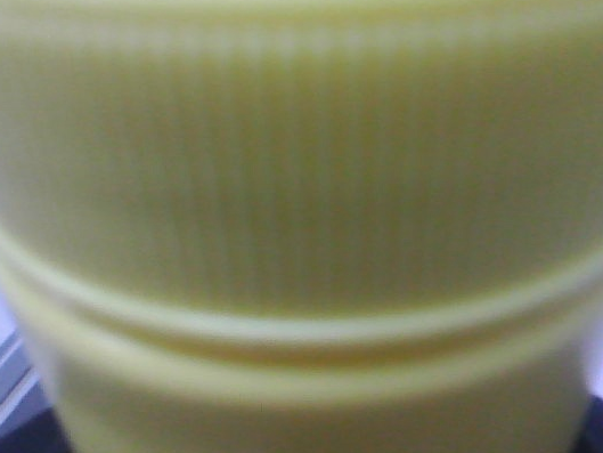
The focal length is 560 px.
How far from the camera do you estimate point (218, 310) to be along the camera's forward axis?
0.448ft

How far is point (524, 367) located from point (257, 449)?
4.08 inches

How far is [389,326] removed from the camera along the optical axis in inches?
5.56

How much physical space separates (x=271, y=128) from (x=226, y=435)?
7.0 centimetres

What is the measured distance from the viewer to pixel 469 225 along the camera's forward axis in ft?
0.488

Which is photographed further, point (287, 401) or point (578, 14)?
point (578, 14)

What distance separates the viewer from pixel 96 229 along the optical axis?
0.144m

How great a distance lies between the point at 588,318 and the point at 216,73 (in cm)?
21.4

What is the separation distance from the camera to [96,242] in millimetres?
146

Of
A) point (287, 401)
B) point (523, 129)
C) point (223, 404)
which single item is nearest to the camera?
point (223, 404)

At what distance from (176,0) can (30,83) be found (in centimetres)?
4.4

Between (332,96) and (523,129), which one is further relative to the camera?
(523,129)

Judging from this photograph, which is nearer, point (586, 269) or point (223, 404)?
point (223, 404)

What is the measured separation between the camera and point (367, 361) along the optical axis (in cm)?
13.4

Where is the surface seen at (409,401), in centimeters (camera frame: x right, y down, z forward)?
(1.6, 2.6, 8.4)

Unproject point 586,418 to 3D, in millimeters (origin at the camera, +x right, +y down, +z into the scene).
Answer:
(45, 30, 91)

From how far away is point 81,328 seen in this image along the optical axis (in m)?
0.142

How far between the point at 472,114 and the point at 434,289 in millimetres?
46

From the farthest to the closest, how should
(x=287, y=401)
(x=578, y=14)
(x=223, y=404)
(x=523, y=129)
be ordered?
(x=578, y=14), (x=523, y=129), (x=287, y=401), (x=223, y=404)

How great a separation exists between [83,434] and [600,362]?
9.62 inches

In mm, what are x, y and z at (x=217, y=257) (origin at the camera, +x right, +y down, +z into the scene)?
(-20, 7, 135)

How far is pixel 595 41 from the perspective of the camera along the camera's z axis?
0.181 meters

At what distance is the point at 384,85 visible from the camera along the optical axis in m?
0.129
